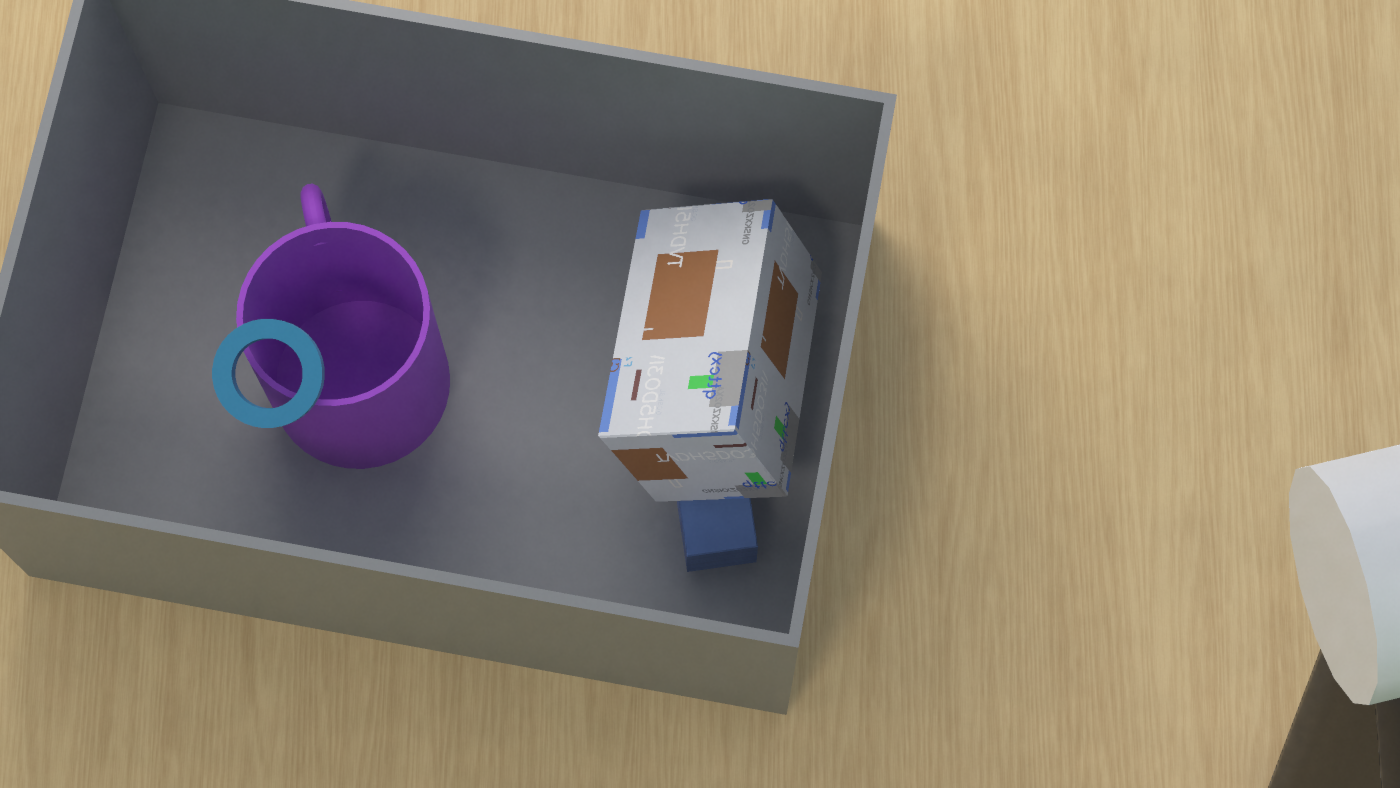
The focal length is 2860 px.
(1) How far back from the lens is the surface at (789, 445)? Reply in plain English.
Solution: The surface at (789, 445) sits about 1.37 m away.
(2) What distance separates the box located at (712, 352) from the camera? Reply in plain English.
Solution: Approximately 1.33 m.
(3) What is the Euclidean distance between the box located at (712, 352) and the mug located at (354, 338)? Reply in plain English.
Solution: Straight line: 0.21 m.
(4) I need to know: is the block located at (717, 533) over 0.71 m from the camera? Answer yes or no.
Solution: Yes.
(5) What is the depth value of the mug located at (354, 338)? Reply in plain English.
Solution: 1.44 m or so.
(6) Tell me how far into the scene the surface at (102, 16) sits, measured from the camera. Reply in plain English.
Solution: Somewhere near 1.35 m.
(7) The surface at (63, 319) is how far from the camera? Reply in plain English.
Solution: 1.38 m.
